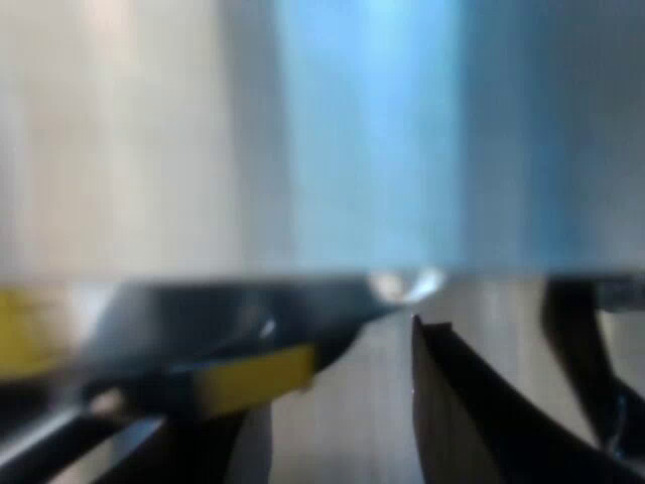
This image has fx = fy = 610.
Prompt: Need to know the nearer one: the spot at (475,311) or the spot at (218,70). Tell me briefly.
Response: The spot at (218,70) sits closer.

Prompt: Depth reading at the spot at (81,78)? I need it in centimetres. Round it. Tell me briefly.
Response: The spot at (81,78) sits about 27 centimetres away.

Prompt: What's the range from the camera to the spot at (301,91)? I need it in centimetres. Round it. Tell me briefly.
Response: Roughly 27 centimetres from the viewpoint.

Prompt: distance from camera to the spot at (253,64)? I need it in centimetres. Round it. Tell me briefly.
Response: About 27 centimetres.

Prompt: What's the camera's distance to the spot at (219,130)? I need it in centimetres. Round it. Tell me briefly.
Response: Roughly 27 centimetres.

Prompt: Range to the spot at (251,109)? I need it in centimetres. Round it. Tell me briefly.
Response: It's about 27 centimetres away.

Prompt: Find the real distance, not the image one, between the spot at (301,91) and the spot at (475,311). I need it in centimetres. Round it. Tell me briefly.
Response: Looks like 14 centimetres.

